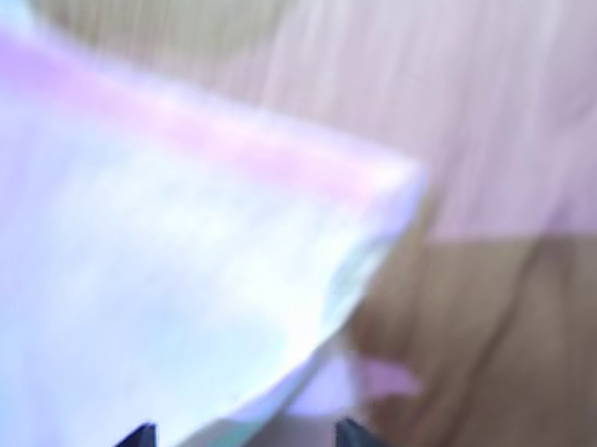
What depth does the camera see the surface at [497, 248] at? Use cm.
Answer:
Roughly 16.7 centimeters
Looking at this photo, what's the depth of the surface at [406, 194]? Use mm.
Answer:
Roughly 181 millimeters
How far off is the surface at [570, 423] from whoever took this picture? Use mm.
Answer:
Roughly 150 millimeters
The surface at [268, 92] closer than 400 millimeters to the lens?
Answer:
Yes
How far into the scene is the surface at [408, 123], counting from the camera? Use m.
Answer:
Roughly 0.186 meters
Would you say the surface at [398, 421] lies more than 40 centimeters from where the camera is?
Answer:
No
